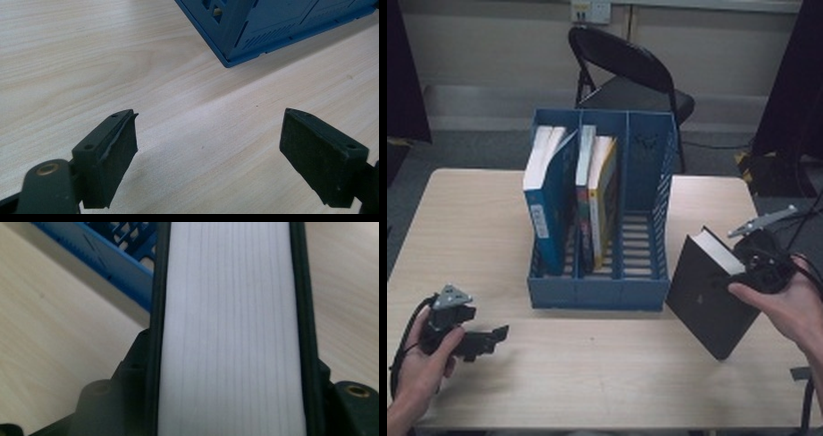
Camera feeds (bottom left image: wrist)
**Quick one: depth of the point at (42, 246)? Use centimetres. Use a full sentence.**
From where the picture was taken, the point at (42, 246) is about 30.2 cm away.

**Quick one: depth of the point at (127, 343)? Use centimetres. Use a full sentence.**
From where the picture was taken, the point at (127, 343) is about 27.2 cm away.

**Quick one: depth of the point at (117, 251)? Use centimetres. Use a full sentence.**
From where the picture was taken, the point at (117, 251) is about 19.2 cm away.

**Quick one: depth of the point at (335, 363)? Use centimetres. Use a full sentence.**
From where the picture was taken, the point at (335, 363) is about 26.4 cm away.

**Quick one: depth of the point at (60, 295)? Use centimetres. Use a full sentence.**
From where the picture was taken, the point at (60, 295) is about 28.7 cm away.

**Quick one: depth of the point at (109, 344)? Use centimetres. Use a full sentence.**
From where the picture was taken, the point at (109, 344) is about 27.2 cm away.

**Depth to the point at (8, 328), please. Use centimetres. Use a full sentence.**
The point at (8, 328) has a depth from the camera of 27.7 cm.

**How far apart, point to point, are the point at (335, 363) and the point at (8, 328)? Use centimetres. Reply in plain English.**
Straight-line distance, the point at (335, 363) to the point at (8, 328): 35.5 cm.

